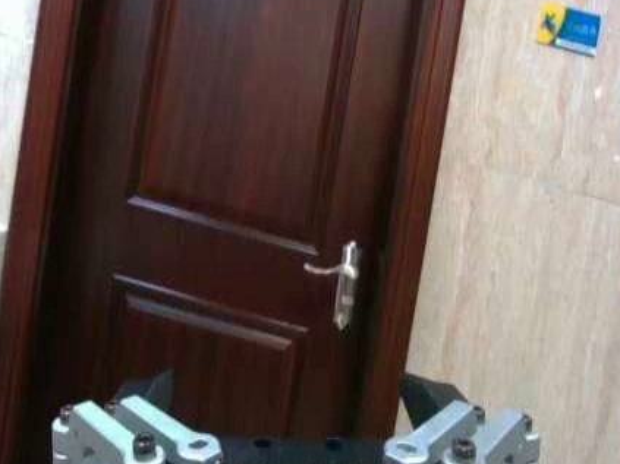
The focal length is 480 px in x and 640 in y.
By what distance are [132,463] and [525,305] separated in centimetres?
90.7

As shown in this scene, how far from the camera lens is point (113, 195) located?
90.8 cm

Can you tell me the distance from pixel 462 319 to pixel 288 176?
0.381 meters

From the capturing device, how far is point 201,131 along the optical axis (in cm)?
92.4

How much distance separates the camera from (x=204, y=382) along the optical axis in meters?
0.938

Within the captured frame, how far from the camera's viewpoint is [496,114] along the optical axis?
2.972 ft

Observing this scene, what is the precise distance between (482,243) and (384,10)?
0.383m

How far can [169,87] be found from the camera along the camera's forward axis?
2.996 ft

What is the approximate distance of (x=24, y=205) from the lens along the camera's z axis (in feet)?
2.616

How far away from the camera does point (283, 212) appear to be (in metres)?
0.944

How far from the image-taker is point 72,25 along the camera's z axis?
31.76 inches

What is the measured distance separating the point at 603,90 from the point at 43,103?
1.015m

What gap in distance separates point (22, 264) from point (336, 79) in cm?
63.7

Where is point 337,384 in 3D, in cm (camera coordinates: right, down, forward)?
(5.3, 22.6, 95.5)

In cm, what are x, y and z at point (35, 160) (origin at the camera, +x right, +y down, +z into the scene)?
(-48.6, -9.6, 79.8)

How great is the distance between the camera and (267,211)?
0.941 meters

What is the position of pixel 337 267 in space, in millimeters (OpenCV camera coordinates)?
(53, 51, 949)

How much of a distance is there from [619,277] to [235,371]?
28.66 inches
